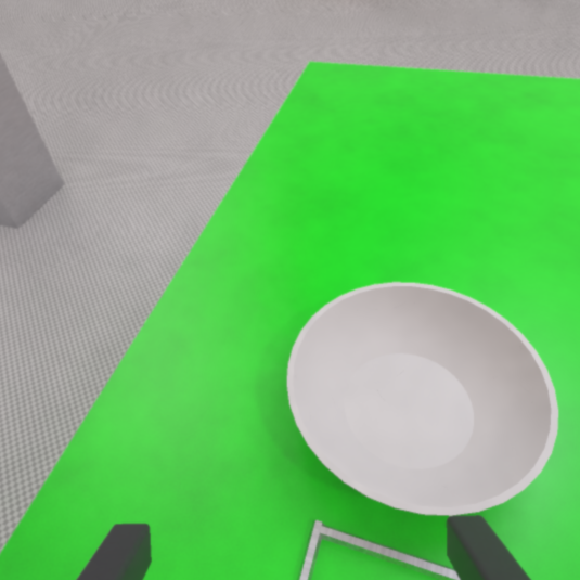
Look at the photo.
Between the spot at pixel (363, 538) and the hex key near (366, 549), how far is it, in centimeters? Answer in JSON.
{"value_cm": 0.6}
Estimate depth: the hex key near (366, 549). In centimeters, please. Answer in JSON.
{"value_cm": 20.2}
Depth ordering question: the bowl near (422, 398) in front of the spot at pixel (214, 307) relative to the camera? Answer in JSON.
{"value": true}
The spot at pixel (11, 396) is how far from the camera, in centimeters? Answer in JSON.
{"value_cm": 101.9}
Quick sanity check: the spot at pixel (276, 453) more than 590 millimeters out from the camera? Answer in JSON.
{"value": false}
